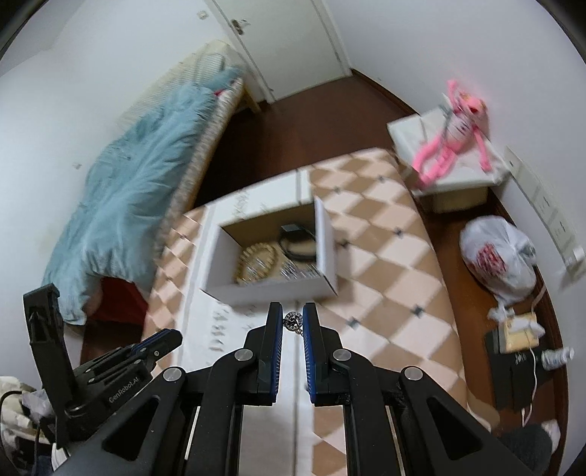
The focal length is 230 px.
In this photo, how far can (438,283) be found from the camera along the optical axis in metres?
0.249

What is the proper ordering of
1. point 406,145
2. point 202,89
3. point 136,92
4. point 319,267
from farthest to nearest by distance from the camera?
point 136,92, point 202,89, point 406,145, point 319,267

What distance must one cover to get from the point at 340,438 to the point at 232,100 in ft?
5.851

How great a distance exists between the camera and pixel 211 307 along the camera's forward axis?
37.2cm

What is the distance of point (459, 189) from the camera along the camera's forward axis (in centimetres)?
59.2

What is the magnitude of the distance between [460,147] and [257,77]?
203.2 centimetres

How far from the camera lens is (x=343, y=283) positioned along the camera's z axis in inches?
12.04

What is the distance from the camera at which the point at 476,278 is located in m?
0.569

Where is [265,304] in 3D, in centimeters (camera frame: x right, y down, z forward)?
(-4.1, 10.0, 33.6)

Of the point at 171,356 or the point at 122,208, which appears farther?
the point at 122,208

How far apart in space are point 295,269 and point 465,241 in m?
0.594

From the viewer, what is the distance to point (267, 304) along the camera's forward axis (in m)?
0.335

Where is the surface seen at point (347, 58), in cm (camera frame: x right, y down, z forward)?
(53.8, -179.6, 176.3)

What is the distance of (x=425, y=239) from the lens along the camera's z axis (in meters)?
0.290

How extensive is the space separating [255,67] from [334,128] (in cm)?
121.3

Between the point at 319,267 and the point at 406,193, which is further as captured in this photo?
the point at 406,193

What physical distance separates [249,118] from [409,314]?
2348mm

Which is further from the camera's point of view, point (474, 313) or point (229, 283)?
point (474, 313)

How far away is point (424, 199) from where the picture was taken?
2.241 feet

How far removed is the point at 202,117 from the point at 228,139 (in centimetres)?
103.3

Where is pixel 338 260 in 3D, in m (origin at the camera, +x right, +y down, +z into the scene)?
(0.065, 0.032, 0.330)

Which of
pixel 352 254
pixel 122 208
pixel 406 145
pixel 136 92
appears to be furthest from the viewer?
pixel 136 92

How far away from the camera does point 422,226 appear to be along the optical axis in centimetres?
30.5
